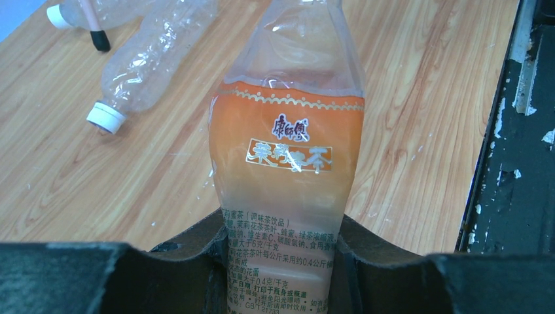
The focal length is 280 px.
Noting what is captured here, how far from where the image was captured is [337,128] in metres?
0.076

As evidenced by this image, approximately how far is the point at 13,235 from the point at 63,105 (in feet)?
0.547

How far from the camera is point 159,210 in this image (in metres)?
0.265

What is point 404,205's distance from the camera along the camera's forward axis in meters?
0.222

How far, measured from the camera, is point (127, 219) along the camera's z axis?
10.52 inches

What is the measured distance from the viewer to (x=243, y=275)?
0.267 ft

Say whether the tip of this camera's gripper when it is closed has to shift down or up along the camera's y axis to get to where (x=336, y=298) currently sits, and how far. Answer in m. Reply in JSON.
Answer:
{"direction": "down", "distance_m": 0.019}

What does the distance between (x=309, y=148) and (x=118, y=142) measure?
0.306m

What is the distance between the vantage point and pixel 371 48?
0.302 meters

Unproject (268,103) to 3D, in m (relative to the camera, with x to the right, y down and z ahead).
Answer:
(-0.004, -0.015, 0.078)

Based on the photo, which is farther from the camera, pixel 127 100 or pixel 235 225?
pixel 127 100

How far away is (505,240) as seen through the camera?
198 mm

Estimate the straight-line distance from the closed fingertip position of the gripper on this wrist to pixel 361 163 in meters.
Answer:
0.119

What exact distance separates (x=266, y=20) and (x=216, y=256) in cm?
7.3

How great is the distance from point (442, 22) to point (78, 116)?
1.427ft

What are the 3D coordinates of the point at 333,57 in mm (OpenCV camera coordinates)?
(15, -31, 86)

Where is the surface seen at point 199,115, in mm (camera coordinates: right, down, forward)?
(-91, -48, 307)

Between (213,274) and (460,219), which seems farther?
(460,219)

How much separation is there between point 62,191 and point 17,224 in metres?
0.053

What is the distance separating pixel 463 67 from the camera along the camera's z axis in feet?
0.880

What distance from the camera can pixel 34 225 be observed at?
0.939 feet

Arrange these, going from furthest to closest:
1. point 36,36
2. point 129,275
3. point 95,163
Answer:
point 36,36 → point 95,163 → point 129,275

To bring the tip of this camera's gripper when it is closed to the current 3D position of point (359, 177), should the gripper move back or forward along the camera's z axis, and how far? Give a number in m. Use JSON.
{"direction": "forward", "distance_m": 0.091}

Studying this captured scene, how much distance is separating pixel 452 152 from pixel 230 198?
22.0 cm

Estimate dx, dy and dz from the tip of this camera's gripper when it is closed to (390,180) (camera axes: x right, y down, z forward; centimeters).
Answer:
(9.1, 0.0, 8.4)

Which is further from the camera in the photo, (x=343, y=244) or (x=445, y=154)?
(x=445, y=154)

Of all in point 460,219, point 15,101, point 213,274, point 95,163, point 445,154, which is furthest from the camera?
point 15,101
